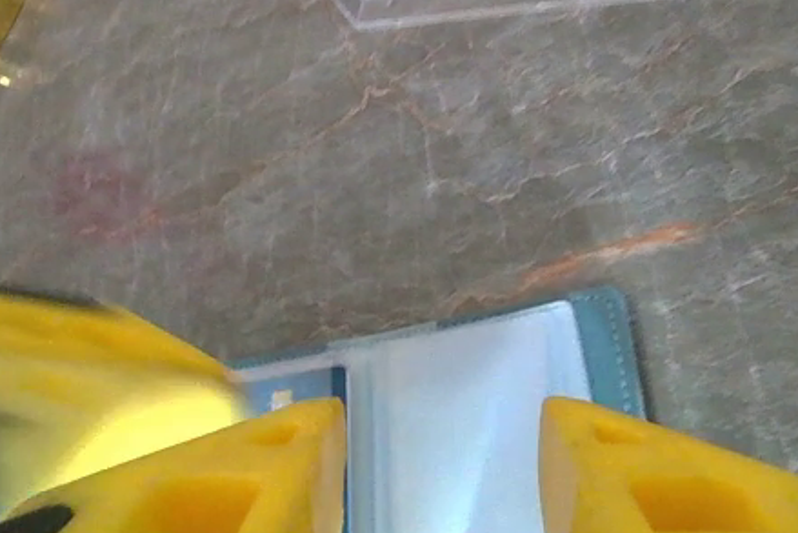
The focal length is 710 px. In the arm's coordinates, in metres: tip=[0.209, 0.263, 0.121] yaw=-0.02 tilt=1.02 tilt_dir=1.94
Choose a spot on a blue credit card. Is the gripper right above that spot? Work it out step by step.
Blue credit card: at (286, 382)
Spot straight below the gripper: (673, 465)
Error right in the image ≈ -0.126 m
Error up in the image ≈ 0.029 m
Image right, in the arm's axes = (cos(yaw), sin(yaw)) = (cos(-0.02), sin(-0.02)) = (1.000, -0.020)
Image up, in the arm's axes = (-sin(yaw), cos(yaw)) = (0.020, 1.000)
Move = error right * image right + error up * image up = -0.126 * (1.000, -0.020) + 0.029 * (0.020, 1.000) = (-0.125, 0.032) m
Target = tip + move = (0.209, 0.263) + (-0.125, 0.032) = (0.084, 0.295) m
Length of the move = sqrt((-0.125)^2 + 0.032^2) = 0.129 m
Lined up (within 0.02 m)? 0.129 >= 0.02, so no
